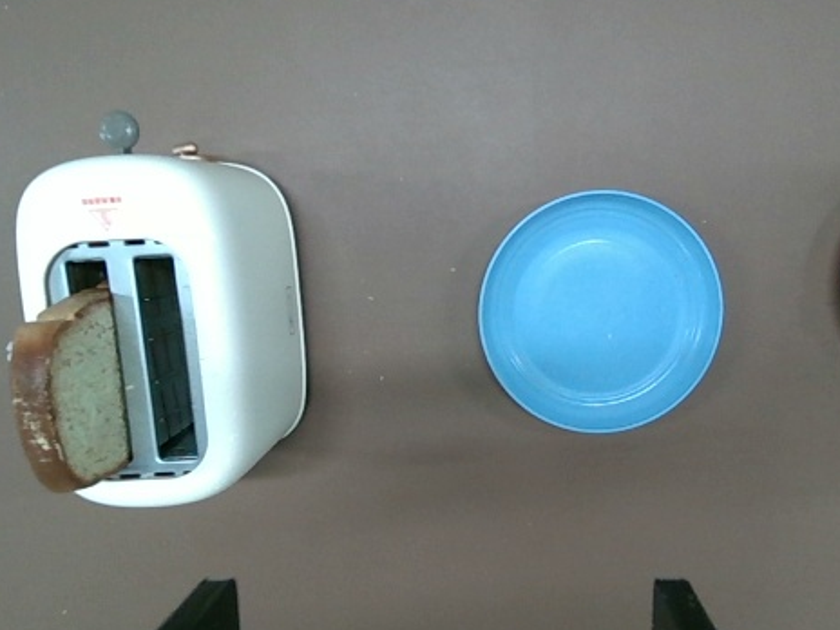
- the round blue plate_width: 20.1 centimetres
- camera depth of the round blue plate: 58.6 centimetres
